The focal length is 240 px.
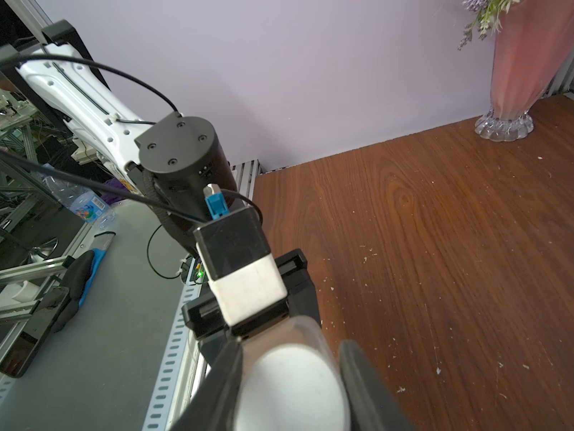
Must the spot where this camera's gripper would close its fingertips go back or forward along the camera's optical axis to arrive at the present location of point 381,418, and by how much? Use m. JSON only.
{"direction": "back", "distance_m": 0.035}

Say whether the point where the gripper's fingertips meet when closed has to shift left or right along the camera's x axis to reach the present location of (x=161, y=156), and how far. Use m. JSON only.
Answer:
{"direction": "left", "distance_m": 0.094}

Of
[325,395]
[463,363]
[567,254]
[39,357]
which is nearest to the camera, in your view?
[325,395]

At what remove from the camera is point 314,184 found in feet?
1.821

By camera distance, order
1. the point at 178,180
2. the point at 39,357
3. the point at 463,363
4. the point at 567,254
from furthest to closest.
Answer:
1. the point at 39,357
2. the point at 567,254
3. the point at 463,363
4. the point at 178,180

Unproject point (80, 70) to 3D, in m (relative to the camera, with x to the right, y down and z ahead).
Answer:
(-0.227, -0.148, 0.260)

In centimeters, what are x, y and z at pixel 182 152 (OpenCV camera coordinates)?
(-8.0, -4.5, 18.2)

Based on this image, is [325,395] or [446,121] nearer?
[325,395]

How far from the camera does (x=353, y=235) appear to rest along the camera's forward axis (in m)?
0.441

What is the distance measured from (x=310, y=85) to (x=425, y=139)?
27.6 cm

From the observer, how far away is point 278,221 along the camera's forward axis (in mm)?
516

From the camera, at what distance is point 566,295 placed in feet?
0.994

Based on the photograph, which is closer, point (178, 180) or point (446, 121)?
point (178, 180)

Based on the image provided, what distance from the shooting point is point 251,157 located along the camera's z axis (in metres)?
0.656

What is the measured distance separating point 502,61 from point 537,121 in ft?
0.549

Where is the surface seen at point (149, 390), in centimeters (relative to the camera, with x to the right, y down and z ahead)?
(-21.8, 25.8, 37.5)

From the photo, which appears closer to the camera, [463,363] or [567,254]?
[463,363]

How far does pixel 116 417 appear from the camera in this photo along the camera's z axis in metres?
0.360

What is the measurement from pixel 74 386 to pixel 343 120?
73.1 cm

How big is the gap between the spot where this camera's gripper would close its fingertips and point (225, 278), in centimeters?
4.2

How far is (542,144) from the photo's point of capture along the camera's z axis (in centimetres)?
45.0

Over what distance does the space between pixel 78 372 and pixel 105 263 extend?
23.7cm

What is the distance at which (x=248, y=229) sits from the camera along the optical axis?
124 mm

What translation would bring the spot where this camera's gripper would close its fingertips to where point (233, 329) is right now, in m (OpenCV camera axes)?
(-0.024, 0.001, 0.022)

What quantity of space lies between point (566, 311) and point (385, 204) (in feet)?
0.842

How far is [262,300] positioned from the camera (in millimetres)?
115

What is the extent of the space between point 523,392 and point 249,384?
13.77 inches
